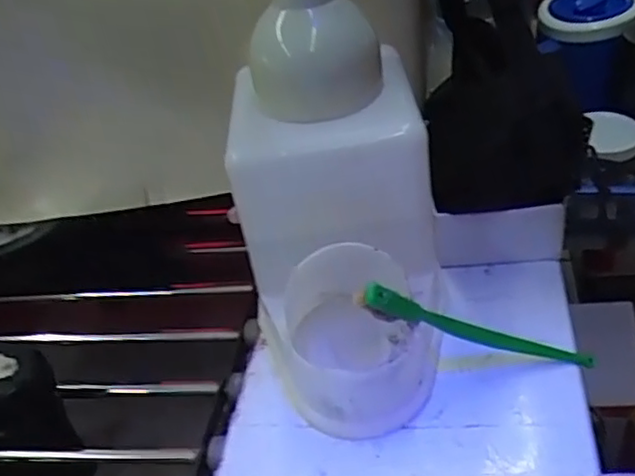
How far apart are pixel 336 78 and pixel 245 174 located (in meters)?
0.089

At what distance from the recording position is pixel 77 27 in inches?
19.42

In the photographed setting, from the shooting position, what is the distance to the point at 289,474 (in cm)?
41.8

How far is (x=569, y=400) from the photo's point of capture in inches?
16.85

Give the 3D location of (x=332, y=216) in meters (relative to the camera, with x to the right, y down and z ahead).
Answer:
(0.010, -0.014, 0.443)

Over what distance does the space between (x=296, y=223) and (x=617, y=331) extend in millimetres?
766

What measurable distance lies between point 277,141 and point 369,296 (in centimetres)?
11.3

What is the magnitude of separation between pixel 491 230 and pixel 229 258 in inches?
11.13

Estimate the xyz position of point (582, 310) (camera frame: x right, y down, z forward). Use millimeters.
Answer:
(409, 112, 1013)

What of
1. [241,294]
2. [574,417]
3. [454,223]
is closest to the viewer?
[574,417]

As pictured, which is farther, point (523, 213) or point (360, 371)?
point (523, 213)

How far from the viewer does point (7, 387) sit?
0.489m

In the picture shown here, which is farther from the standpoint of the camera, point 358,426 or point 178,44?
point 178,44

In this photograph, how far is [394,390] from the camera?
1.424 ft

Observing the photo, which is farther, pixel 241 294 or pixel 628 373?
pixel 628 373

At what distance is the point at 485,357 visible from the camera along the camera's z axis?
45.9 cm

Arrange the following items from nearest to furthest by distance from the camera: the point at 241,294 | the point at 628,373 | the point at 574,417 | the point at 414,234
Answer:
the point at 574,417
the point at 414,234
the point at 241,294
the point at 628,373

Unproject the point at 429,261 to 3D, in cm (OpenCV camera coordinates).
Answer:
(8.0, 1.7, 47.2)

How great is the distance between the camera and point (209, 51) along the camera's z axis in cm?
50.9

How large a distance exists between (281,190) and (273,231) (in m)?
0.031

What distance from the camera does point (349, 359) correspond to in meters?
0.444

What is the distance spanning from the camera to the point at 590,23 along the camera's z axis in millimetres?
852

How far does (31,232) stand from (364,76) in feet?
1.079
